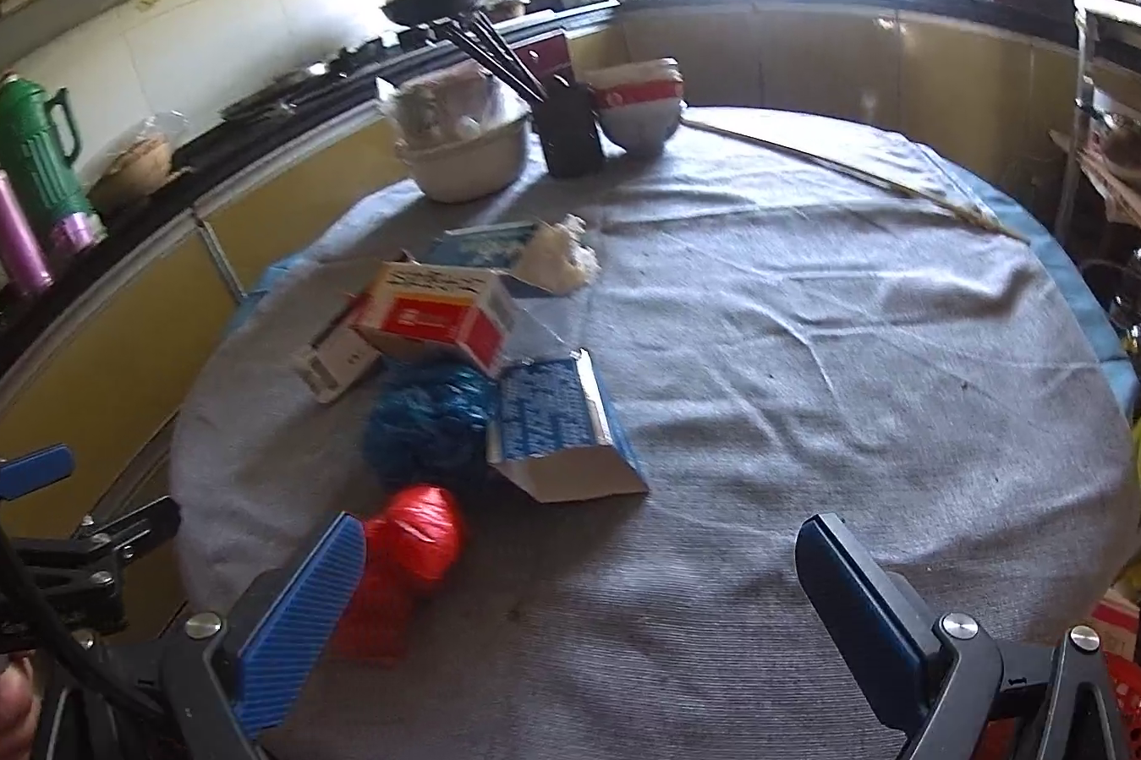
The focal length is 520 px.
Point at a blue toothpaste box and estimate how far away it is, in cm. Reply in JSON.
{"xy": [556, 435], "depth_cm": 23.3}
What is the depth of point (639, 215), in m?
0.475
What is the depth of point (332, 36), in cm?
113.7
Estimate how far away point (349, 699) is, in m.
0.185
